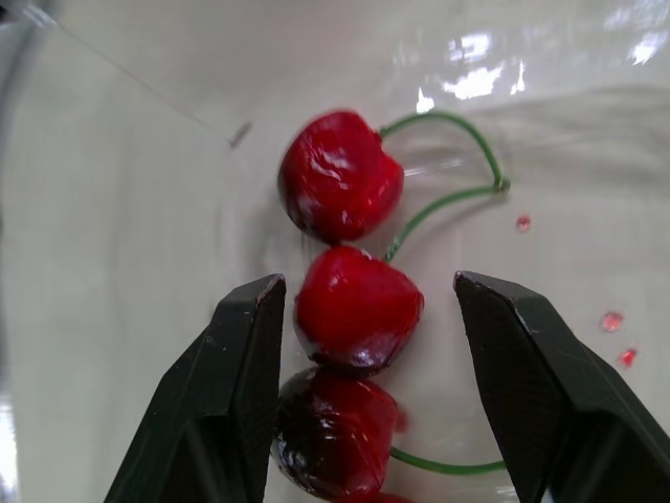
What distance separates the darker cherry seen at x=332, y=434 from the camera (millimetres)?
89 millimetres
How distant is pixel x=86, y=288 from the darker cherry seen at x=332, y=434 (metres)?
0.091 metres
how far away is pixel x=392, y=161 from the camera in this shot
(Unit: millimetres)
101 millimetres
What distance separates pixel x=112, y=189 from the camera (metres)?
0.127 metres
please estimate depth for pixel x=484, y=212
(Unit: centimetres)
11.1 centimetres
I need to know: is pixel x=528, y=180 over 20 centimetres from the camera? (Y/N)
N
